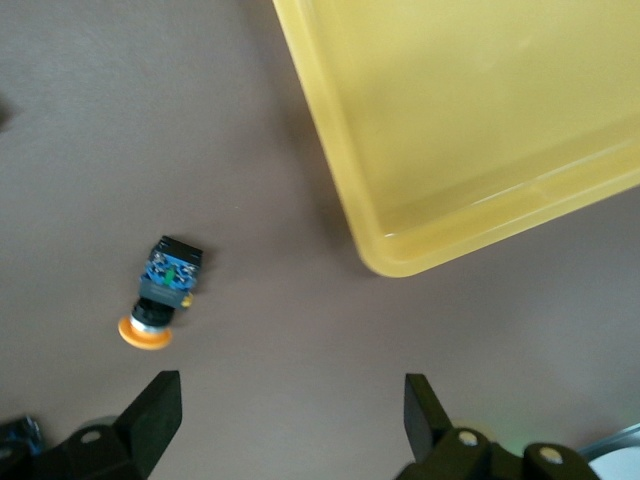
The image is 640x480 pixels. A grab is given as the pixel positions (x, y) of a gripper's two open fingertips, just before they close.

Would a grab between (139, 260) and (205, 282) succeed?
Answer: Yes

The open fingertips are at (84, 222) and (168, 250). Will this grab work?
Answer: No

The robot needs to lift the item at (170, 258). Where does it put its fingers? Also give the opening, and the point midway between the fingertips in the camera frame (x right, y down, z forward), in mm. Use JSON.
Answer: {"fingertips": [[130, 274], [205, 301]], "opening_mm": 58, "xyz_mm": [-116, 35, 292]}

